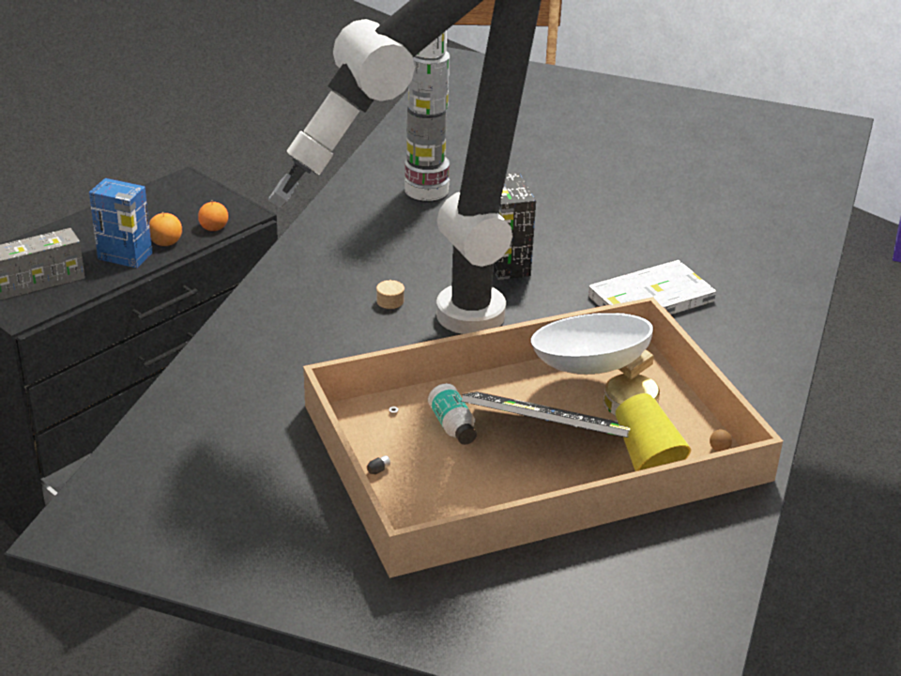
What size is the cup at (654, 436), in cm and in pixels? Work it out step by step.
Physical size: about 11.3 cm
Opposite edges: (639, 394), (664, 464)
Size in the image = sqrt((664 - 639)^2 + (464 - 394)^2) = 74 px
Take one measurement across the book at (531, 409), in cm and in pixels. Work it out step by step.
Physical size: about 24.2 cm
Opposite edges: (462, 395), (628, 430)
Size in the image = sqrt((628 - 462)^2 + (430 - 395)^2) = 170 px
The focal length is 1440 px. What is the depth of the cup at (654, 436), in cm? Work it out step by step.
Distance = focal length * physical size / size in the image = 1440 * 11.3 / 74 = 219.9 cm
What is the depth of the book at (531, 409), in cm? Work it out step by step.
Distance = focal length * physical size / size in the image = 1440 * 24.2 / 170 = 205.0 cm
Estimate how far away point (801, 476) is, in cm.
350.7
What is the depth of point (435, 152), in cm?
271.5
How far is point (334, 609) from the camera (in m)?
1.883
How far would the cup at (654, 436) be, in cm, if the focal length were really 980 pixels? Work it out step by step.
Distance = focal length * physical size / size in the image = 980 * 11.3 / 74 = 149.6 cm
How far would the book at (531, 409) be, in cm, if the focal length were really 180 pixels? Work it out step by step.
Distance = focal length * physical size / size in the image = 180 * 24.2 / 170 = 25.6 cm
